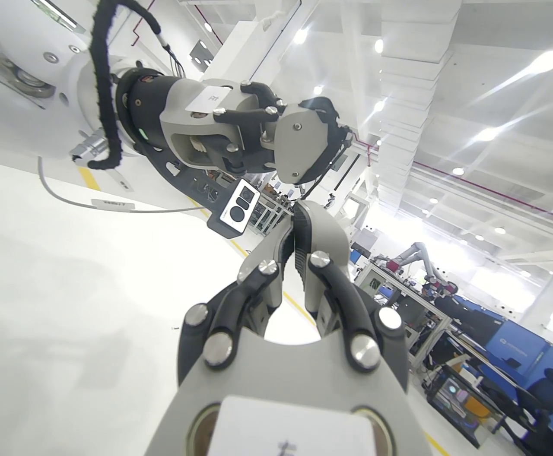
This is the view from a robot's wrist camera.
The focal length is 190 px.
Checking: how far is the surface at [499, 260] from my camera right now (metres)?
5.7 metres.
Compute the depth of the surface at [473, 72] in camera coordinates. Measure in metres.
3.5 metres.
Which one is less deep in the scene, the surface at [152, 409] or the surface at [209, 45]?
The surface at [152, 409].
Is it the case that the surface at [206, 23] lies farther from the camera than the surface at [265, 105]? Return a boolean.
True
